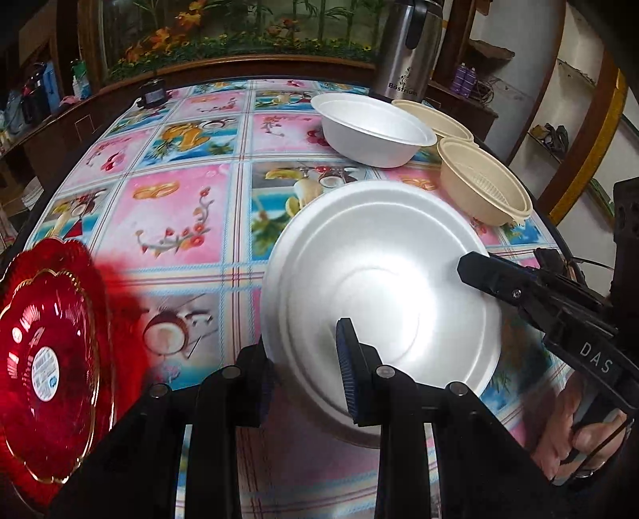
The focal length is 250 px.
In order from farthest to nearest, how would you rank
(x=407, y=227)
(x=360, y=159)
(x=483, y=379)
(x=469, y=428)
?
1. (x=360, y=159)
2. (x=407, y=227)
3. (x=483, y=379)
4. (x=469, y=428)

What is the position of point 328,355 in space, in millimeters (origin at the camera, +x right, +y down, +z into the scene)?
(10, 46, 115)

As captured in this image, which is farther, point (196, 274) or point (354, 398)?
point (196, 274)

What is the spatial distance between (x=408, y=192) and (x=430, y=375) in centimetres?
10.7

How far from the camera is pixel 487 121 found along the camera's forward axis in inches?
42.94

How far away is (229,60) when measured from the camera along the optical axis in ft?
2.72

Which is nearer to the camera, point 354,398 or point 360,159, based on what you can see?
point 354,398

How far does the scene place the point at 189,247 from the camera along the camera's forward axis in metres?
0.17

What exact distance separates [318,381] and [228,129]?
32.7cm

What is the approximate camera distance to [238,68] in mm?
876

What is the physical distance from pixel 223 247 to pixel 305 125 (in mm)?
238

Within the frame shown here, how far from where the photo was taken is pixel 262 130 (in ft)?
0.97

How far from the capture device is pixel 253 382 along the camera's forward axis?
7.5 cm

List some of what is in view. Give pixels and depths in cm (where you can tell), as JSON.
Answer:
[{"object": "red glass plate", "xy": [48, 343]}, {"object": "counter", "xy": [179, 216], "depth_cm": 19.3}]

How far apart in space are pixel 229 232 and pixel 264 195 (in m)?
0.05

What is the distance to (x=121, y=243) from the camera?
17.0 centimetres

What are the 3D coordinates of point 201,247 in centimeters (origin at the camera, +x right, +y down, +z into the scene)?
(-8.1, -1.1, 17.6)

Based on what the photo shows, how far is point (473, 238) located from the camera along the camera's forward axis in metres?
0.12
